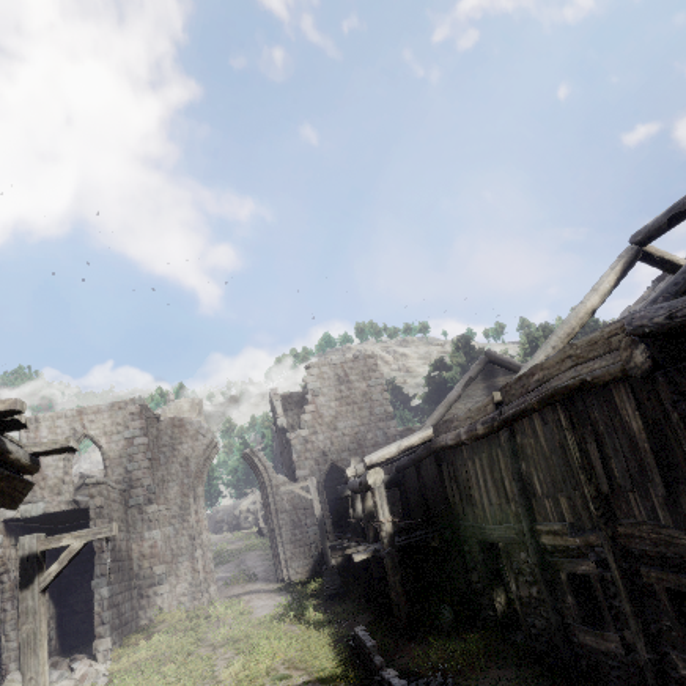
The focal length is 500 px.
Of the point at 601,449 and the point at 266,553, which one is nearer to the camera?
the point at 601,449

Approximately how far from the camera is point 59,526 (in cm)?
2270

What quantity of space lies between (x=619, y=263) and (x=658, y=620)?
851 centimetres

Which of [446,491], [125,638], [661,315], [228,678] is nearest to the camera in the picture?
[661,315]

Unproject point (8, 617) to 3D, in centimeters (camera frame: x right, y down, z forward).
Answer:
(-1201, 988, 1704)

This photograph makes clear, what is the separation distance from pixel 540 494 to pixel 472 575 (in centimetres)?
509

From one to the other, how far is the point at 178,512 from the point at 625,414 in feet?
72.2

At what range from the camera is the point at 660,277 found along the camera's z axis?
95.9ft

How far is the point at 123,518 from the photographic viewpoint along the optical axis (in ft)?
73.5

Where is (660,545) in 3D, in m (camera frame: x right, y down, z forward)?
(4.42, 2.85, 7.12)

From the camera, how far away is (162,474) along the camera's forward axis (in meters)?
24.8

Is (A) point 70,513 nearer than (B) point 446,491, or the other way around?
(B) point 446,491

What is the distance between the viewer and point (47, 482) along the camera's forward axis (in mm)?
23352

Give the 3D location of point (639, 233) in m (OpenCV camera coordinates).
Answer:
(7.30, -2.65, 12.97)

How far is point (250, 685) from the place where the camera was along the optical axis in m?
11.9

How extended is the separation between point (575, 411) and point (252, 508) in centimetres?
5860

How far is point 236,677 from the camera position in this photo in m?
13.0

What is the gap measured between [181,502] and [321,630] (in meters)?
12.0

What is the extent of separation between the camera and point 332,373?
28.6 meters

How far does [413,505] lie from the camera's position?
62.4ft

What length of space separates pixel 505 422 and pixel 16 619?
60.6 feet

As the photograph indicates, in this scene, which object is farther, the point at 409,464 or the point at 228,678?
the point at 409,464

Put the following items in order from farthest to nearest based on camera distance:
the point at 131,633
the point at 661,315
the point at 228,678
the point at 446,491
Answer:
the point at 131,633
the point at 446,491
the point at 228,678
the point at 661,315
